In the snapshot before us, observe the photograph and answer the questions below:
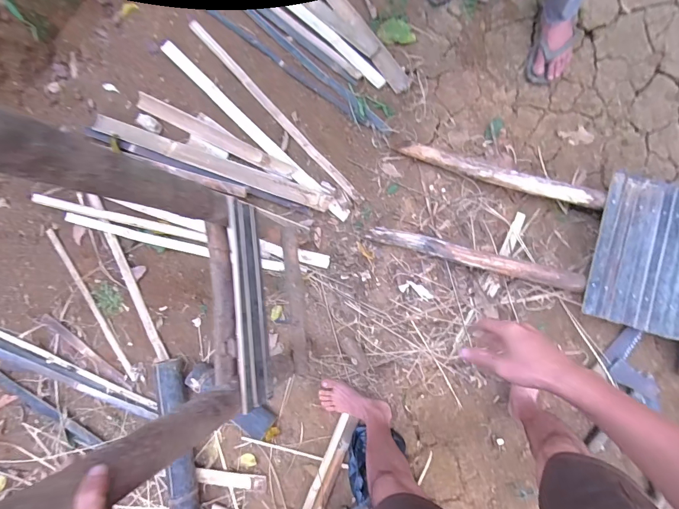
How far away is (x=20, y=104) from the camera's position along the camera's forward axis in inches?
64.70

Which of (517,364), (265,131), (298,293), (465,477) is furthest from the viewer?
(265,131)

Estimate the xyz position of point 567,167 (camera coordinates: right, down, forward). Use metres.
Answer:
(0.708, -0.269, 1.148)

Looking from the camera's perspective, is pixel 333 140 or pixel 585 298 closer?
pixel 585 298

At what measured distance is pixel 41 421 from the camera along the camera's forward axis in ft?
4.530

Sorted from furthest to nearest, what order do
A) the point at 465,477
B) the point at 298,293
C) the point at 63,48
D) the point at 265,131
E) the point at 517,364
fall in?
the point at 63,48
the point at 265,131
the point at 465,477
the point at 298,293
the point at 517,364

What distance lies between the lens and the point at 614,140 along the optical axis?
1.136 metres

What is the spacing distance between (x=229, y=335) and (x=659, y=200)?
1202 millimetres

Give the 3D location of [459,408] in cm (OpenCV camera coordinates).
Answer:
(37.7, 48.2, 115.6)

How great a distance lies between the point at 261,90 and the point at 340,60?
0.975ft

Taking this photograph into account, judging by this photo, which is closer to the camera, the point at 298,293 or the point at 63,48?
the point at 298,293

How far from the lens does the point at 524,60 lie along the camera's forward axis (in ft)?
3.784

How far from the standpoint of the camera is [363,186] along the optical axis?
1.246 m

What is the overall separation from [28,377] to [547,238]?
1.884 metres

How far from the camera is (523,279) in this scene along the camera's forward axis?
3.544 feet

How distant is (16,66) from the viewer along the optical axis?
5.414 feet

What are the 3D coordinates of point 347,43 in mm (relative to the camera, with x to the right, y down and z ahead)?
(27, -710, 1246)

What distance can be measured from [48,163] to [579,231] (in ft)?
4.209

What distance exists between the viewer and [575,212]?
1.131 meters

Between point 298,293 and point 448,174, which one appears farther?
point 448,174

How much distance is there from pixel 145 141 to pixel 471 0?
1211mm

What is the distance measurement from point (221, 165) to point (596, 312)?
124.2 cm

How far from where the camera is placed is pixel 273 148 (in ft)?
4.225
